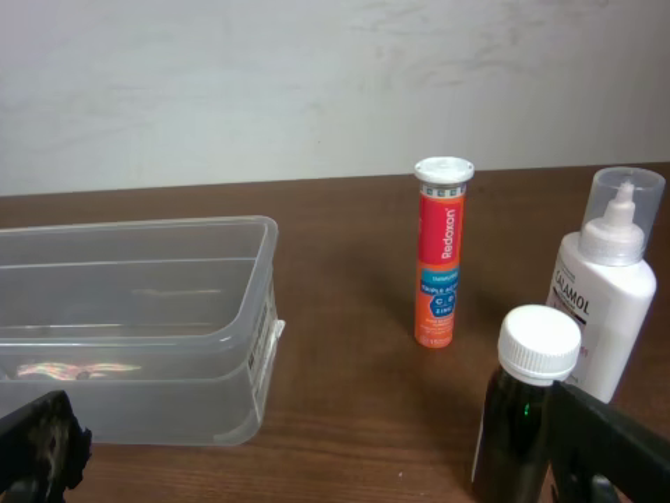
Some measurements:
Q1. Suppose I mirror this picture across its vertical axis. Would the container at pixel (x=443, y=173) then appear on the right or left?
A1. left

Q2. On a round trip from its current spot to the white ribbed cap at pixel (x=539, y=343) and back, does the gripper's outbound leg head left in the camera view?
A2. no

Q3. Would the white calamine bottle at pixel (x=605, y=278) appear on the left or right if this photo were shown unmirrored?
A3. right

